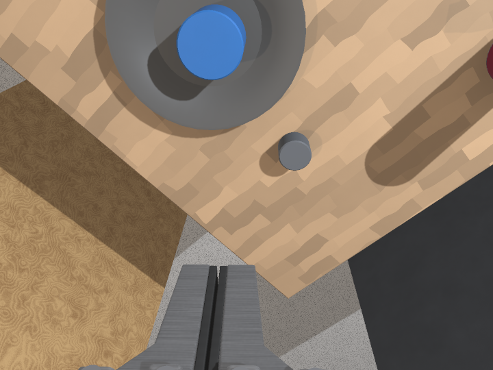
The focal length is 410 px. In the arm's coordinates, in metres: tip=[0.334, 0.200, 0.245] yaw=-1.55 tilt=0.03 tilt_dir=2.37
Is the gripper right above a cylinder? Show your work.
Cylinder: at (211, 42)
Going straight down, the gripper lands at: (250, 66)
Error right in the picture ≈ -0.029 m
Error up in the picture ≈ 0.030 m
Picture right, in the arm's axes = (cos(yaw), sin(yaw)) = (cos(-1.55), sin(-1.55)) = (0.021, -1.000)
Picture up, in the arm's axes = (-sin(yaw), cos(yaw)) = (1.000, 0.021)
Move = error right × picture right + error up × picture up = -0.029 × (0.021, -1.000) + 0.030 × (1.000, 0.021) = (0.029, 0.030) m
Target = tip + move = (0.334, 0.200) + (0.029, 0.030) = (0.363, 0.230) m
Length of the move = √(0.029² + 0.030²) = 0.042 m
Lined up (within 0.02 m)? 0.042 ≥ 0.02, so no
